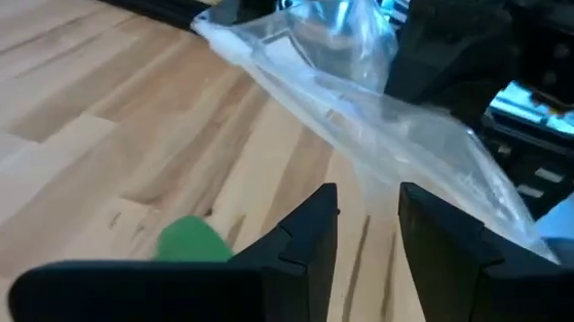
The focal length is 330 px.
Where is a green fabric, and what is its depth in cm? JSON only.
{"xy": [190, 243], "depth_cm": 27.7}
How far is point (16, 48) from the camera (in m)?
0.386
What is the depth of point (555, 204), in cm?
57.0
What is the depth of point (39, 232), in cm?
25.2
